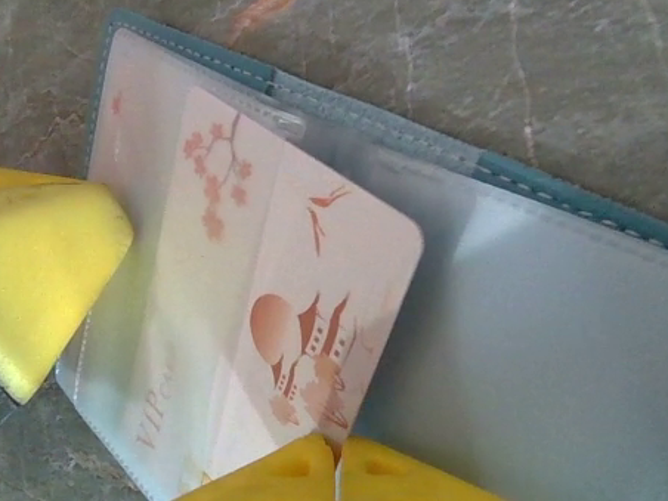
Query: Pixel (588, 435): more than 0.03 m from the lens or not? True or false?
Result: true
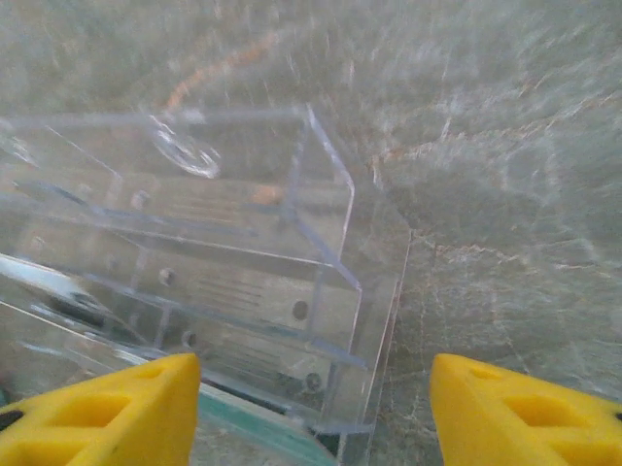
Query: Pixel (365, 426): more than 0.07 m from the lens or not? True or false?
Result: true
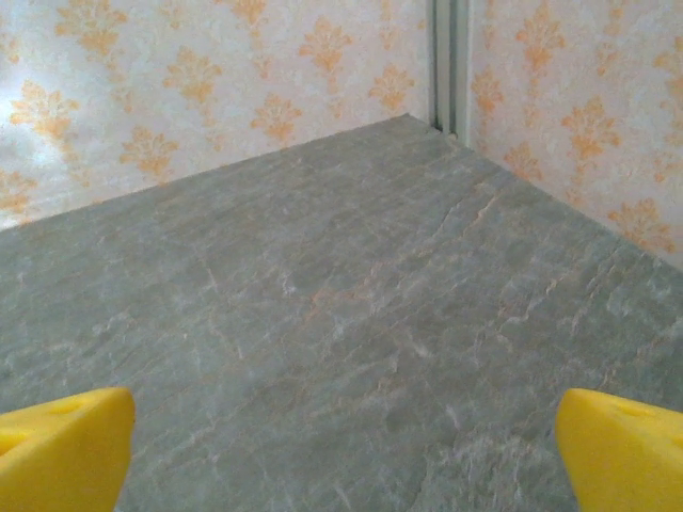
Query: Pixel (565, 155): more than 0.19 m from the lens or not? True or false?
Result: true
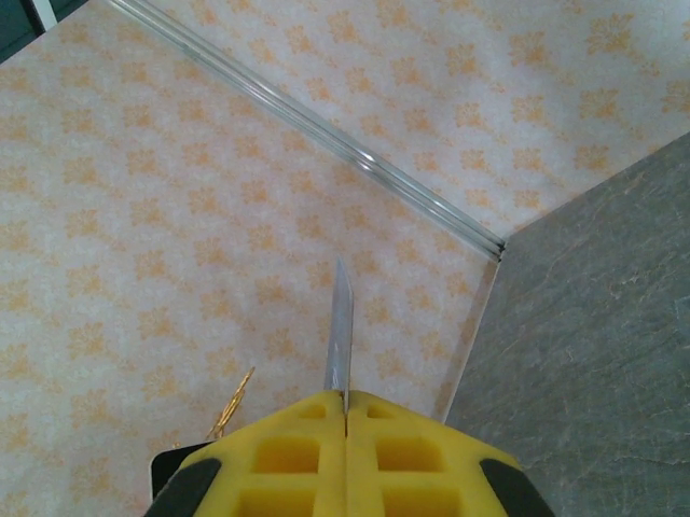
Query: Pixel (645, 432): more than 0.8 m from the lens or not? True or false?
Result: false
